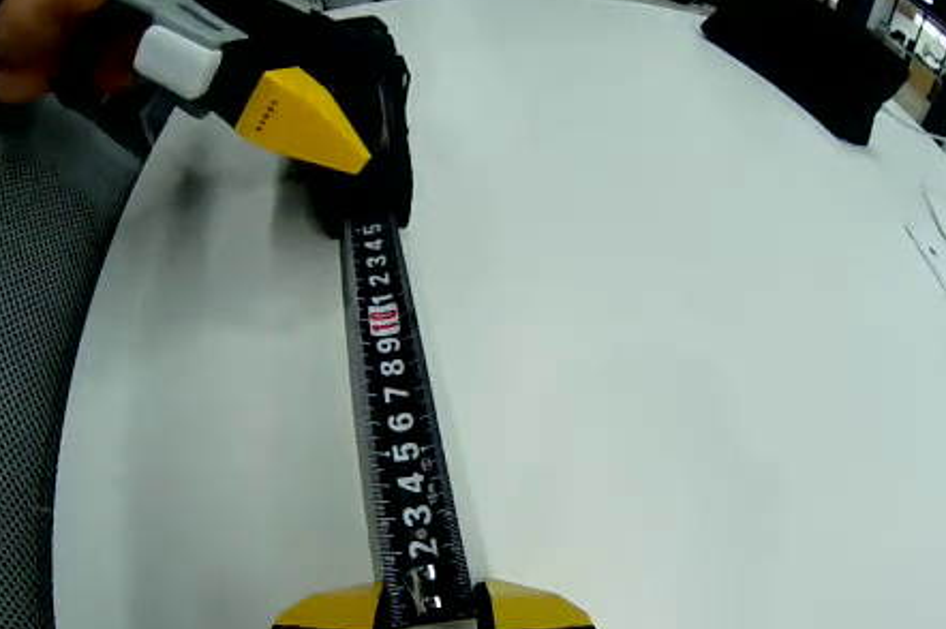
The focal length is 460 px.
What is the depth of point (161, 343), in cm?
17.8
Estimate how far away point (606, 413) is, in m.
0.147
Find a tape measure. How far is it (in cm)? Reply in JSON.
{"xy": [409, 497], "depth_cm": 12.7}
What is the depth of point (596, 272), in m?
0.177
